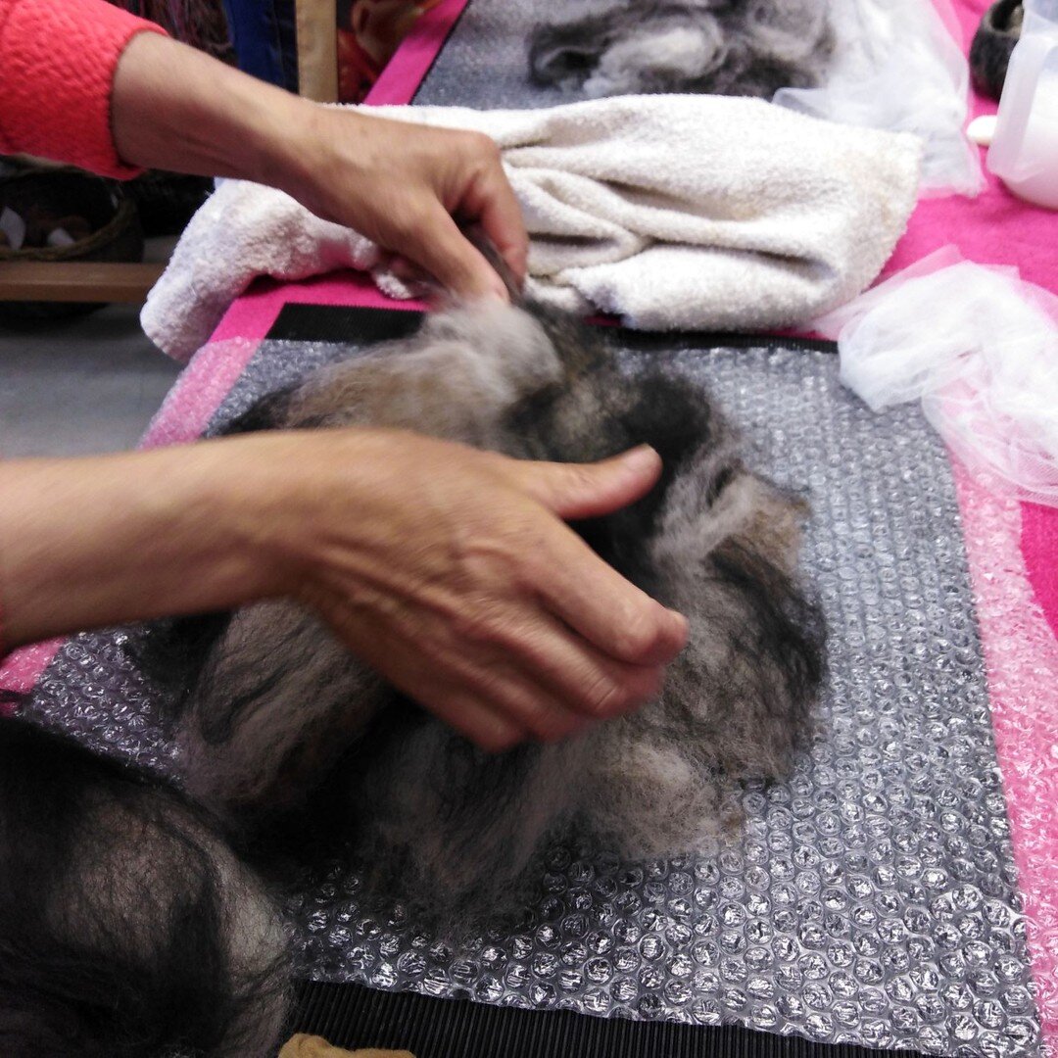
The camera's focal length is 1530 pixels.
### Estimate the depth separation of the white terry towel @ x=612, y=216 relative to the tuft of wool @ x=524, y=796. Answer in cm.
30.1 centimetres.

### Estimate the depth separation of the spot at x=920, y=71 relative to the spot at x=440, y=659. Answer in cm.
53.6 centimetres.

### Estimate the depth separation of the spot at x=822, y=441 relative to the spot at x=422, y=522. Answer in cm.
28.3 centimetres.

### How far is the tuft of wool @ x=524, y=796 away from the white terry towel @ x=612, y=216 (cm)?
My estimate is 41.4 centimetres.

